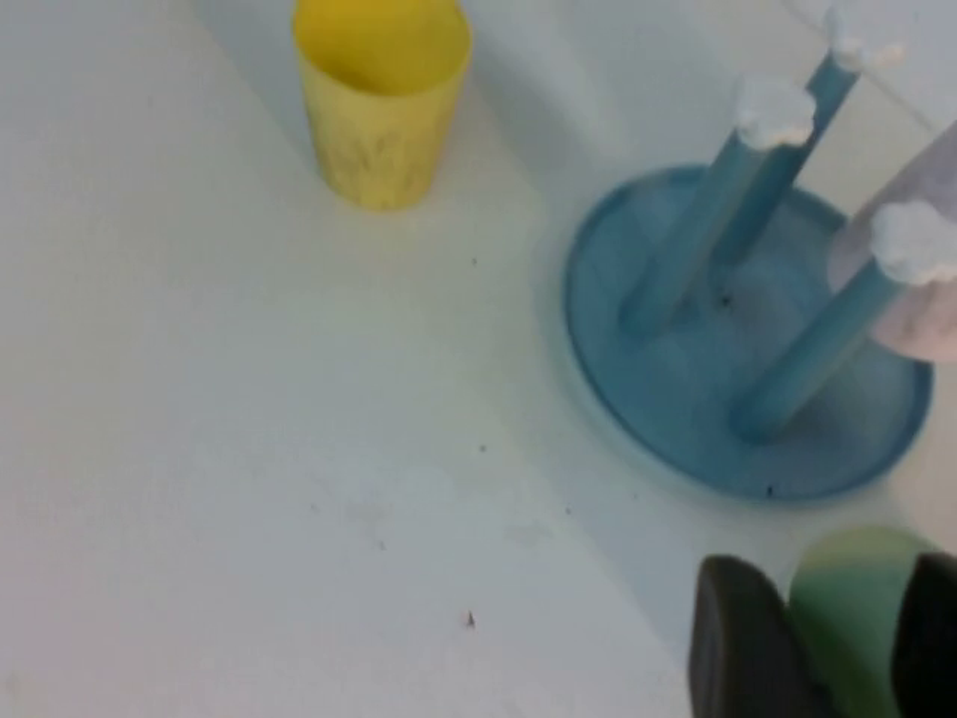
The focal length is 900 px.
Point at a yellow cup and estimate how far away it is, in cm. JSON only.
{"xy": [383, 63], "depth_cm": 44.9}
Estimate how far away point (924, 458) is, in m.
0.45
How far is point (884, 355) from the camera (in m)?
0.47
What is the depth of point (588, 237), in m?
0.47
